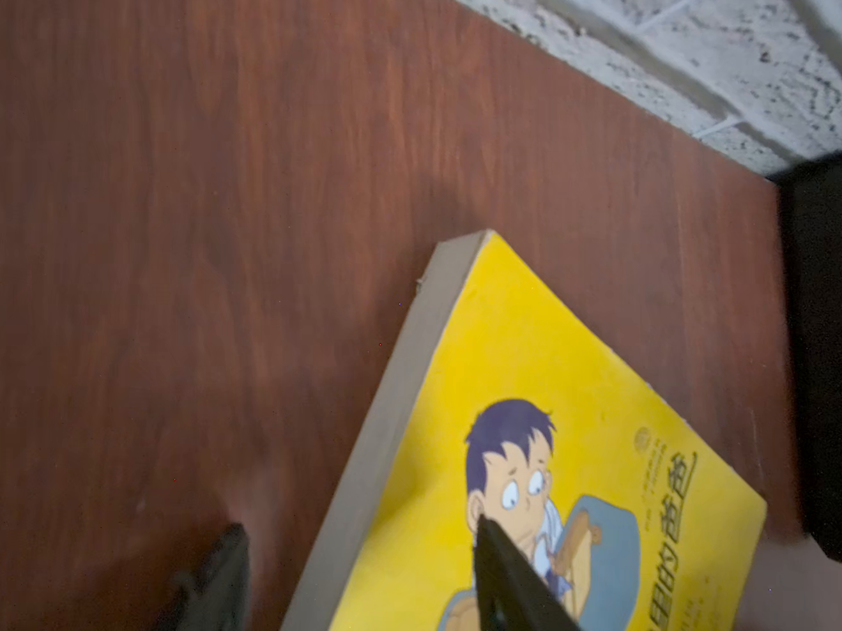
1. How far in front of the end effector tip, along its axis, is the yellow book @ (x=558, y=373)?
Approx. 0.043 meters
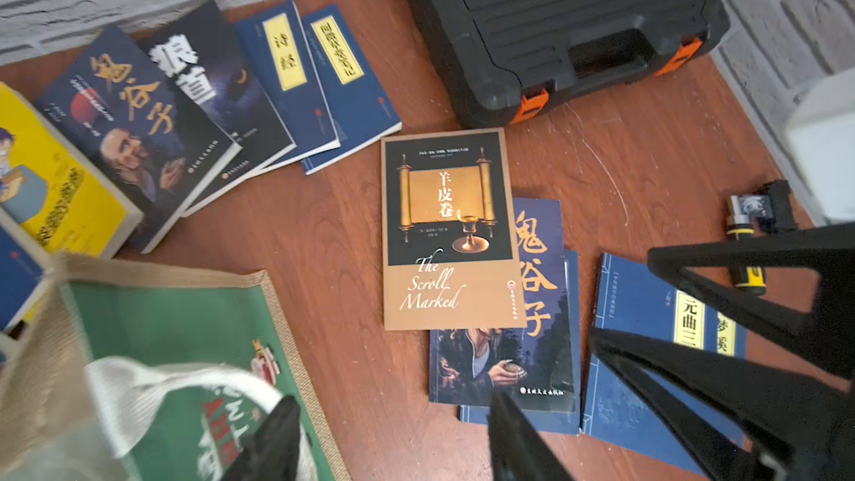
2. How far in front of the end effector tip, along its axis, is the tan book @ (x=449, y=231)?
Approx. 0.280 meters
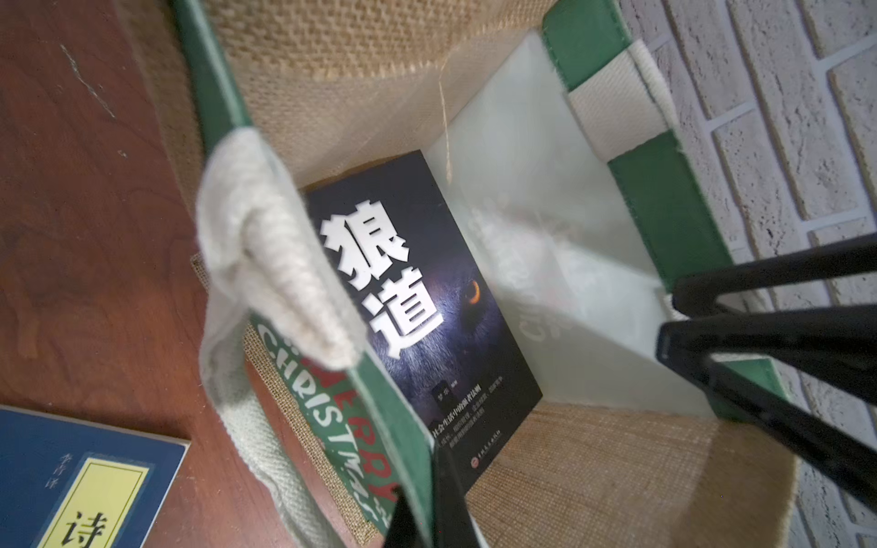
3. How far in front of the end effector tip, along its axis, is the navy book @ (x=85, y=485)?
Approx. 0.047 meters
